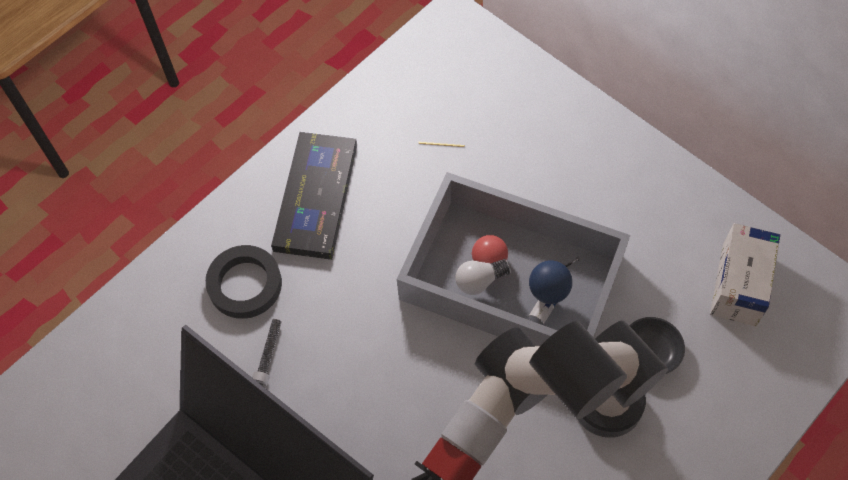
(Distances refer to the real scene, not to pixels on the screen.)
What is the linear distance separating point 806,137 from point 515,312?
21.57 inches

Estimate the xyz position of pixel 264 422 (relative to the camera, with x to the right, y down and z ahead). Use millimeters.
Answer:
(-212, 243, 1414)

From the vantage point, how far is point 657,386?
1575 mm

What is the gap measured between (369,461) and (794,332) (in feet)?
2.196

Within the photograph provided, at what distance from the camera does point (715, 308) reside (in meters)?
1.601

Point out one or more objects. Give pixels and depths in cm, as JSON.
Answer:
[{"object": "ball", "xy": [489, 250], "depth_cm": 161.9}]

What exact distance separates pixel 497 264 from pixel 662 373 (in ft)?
1.062

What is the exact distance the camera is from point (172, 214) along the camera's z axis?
2.688 metres

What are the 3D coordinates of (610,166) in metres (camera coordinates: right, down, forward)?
(0.307, -0.121, 1.750)

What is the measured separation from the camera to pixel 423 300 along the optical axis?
1612 mm

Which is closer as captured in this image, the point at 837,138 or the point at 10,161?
the point at 837,138

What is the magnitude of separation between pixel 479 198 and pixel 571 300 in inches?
8.44

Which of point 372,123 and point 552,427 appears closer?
point 552,427

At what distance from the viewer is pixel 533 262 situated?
1670 mm

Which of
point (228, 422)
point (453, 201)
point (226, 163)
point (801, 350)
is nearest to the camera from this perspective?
point (228, 422)

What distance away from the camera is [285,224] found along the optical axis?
168.8 centimetres

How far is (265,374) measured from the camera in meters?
1.575

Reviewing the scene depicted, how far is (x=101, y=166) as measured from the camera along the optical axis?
2758 mm
